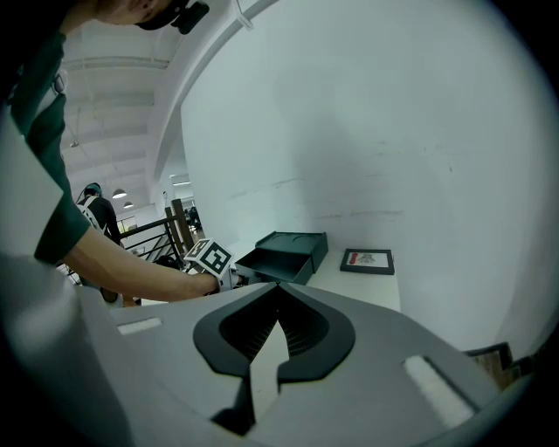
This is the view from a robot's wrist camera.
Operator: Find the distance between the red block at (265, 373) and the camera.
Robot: I can't find the red block in this picture.
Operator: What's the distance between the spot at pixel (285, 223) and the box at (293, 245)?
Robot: 14.0 cm
